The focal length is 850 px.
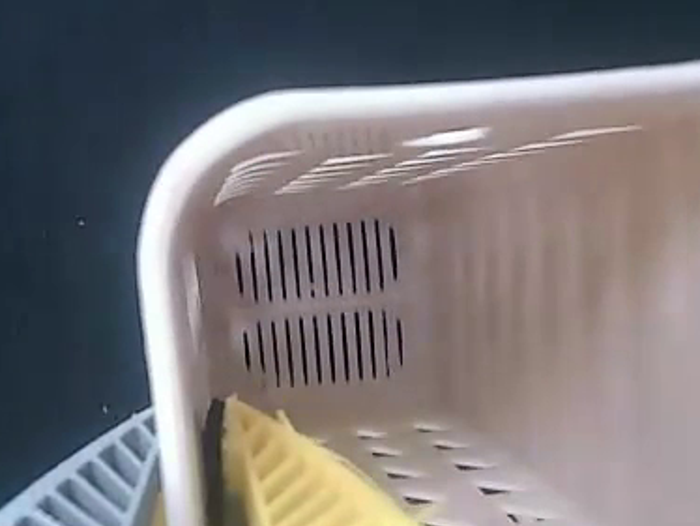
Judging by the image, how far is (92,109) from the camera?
218mm

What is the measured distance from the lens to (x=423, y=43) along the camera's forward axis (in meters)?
0.233

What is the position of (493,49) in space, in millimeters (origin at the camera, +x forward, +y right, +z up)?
(236, 38, 57)

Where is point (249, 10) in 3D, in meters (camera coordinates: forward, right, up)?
(0.225, -0.026, 0.066)

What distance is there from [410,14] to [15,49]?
10.3 cm

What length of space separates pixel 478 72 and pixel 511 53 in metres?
0.010

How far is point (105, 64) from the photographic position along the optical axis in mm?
218

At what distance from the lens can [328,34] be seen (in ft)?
0.750

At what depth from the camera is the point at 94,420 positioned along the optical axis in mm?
217

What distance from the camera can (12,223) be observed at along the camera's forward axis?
0.701 ft

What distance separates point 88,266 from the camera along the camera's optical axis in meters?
0.217

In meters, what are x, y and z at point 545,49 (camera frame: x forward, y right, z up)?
(0.238, 0.052, 0.057)

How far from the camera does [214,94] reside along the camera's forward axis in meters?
0.223

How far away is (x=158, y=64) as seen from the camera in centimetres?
22.0
